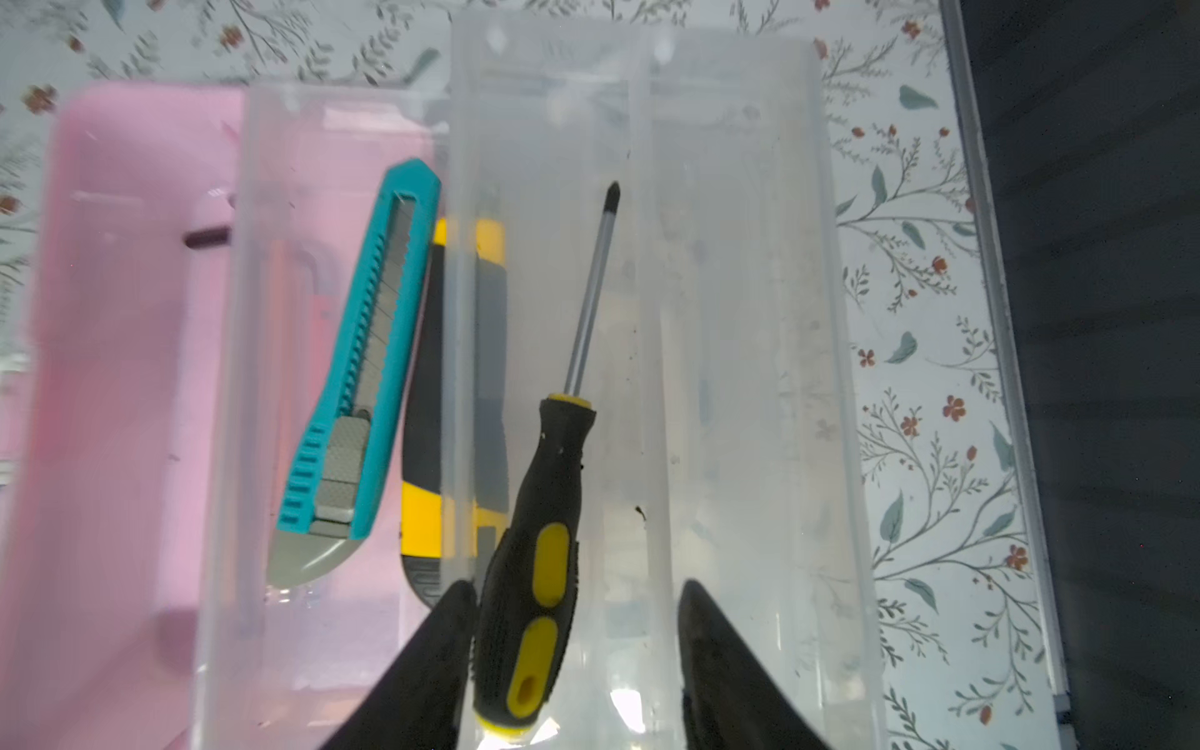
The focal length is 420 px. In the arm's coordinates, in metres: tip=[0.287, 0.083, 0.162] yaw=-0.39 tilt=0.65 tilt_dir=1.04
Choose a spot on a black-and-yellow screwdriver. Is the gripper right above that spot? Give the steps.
Black-and-yellow screwdriver: pixel (552, 513)
Spot straight below the gripper: (565, 576)
Gap right in the picture ≈ -0.003 m
Gap up in the picture ≈ 0.015 m
Picture right, in the arm's axes = (cos(yaw), sin(yaw)) = (cos(-0.39), sin(-0.39)) = (0.925, -0.380)
Picture up, in the arm's axes = (-sin(yaw), cos(yaw)) = (0.380, 0.925)
Move = gap right * picture right + gap up * picture up = -0.003 * (0.925, -0.380) + 0.015 * (0.380, 0.925) = (0.003, 0.015) m
Target = tip + move = (0.287, 0.083) + (0.003, 0.015) = (0.290, 0.098) m
Distance to move = sqrt(0.003^2 + 0.015^2) = 0.015 m
Lined up (within 0.02 m)? 0.015 < 0.02, so yes
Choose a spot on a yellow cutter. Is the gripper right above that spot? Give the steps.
Yellow cutter: pixel (425, 389)
Spot straight below the gripper: (565, 576)
Gap right in the picture ≈ -0.050 m
Gap up in the picture ≈ 0.052 m
Picture right, in the arm's axes = (cos(yaw), sin(yaw)) = (cos(-0.39), sin(-0.39)) = (0.925, -0.380)
Picture up, in the arm's axes = (-sin(yaw), cos(yaw)) = (0.380, 0.925)
Move = gap right * picture right + gap up * picture up = -0.050 * (0.925, -0.380) + 0.052 * (0.380, 0.925) = (-0.026, 0.067) m
Target = tip + move = (0.287, 0.083) + (-0.026, 0.067) = (0.261, 0.150) m
Distance to move = sqrt((-0.026)^2 + 0.067^2) = 0.072 m
Lined up (within 0.02 m)? 0.072 >= 0.02, so no
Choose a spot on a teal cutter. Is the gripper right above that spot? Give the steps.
Teal cutter: pixel (363, 350)
Spot straight below the gripper: (565, 576)
Gap right in the picture ≈ -0.075 m
Gap up in the picture ≈ 0.067 m
Picture right, in the arm's axes = (cos(yaw), sin(yaw)) = (cos(-0.39), sin(-0.39)) = (0.925, -0.380)
Picture up, in the arm's axes = (-sin(yaw), cos(yaw)) = (0.380, 0.925)
Move = gap right * picture right + gap up * picture up = -0.075 * (0.925, -0.380) + 0.067 * (0.380, 0.925) = (-0.044, 0.090) m
Target = tip + move = (0.287, 0.083) + (-0.044, 0.090) = (0.243, 0.173) m
Distance to move = sqrt((-0.044)^2 + 0.090^2) = 0.100 m
Lined up (within 0.02 m)? 0.100 >= 0.02, so no
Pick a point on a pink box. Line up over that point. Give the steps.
Pink box: pixel (116, 389)
Spot straight below the gripper: (565, 576)
Gap right in the picture ≈ -0.201 m
Gap up in the picture ≈ 0.057 m
Picture right, in the arm's axes = (cos(yaw), sin(yaw)) = (cos(-0.39), sin(-0.39)) = (0.925, -0.380)
Picture up, in the arm's axes = (-sin(yaw), cos(yaw)) = (0.380, 0.925)
Move = gap right * picture right + gap up * picture up = -0.201 * (0.925, -0.380) + 0.057 * (0.380, 0.925) = (-0.164, 0.129) m
Target = tip + move = (0.287, 0.083) + (-0.164, 0.129) = (0.123, 0.212) m
Distance to move = sqrt((-0.164)^2 + 0.129^2) = 0.209 m
Lined up before the move (within 0.02 m)? 0.209 >= 0.02, so no
